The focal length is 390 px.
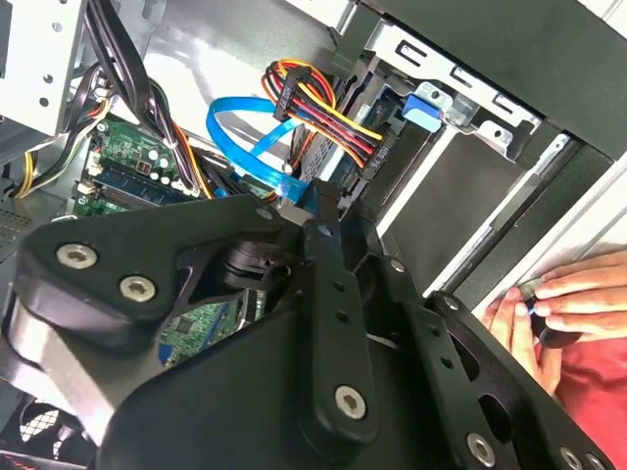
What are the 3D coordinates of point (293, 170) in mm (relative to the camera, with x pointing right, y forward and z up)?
(-12, 264, 42)

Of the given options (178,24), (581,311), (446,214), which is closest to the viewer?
(446,214)

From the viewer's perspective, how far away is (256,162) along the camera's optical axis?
0.155 meters

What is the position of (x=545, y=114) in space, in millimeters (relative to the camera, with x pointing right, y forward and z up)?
(95, 156, 48)

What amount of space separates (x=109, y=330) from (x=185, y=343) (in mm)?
397

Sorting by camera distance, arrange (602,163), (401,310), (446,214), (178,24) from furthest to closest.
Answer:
1. (178,24)
2. (446,214)
3. (602,163)
4. (401,310)

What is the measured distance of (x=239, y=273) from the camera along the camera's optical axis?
10.7cm

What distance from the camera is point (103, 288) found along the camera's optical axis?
0.065 metres

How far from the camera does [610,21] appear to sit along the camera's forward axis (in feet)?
0.980

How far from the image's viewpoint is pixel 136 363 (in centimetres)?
6.7

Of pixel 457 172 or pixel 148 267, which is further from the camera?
pixel 457 172

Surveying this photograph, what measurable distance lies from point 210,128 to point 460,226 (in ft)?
0.487

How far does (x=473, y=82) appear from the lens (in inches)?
6.01

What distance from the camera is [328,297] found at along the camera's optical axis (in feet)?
0.279

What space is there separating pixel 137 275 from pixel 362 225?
8.8 centimetres

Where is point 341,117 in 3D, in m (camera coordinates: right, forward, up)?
(0.013, 0.173, 0.051)

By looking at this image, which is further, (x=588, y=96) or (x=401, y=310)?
(x=588, y=96)

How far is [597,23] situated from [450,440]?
15.8 cm

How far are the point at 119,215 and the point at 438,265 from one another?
192mm

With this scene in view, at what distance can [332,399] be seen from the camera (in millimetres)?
61

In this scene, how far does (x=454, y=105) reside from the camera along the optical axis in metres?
0.170

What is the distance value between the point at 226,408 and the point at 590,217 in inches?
17.62
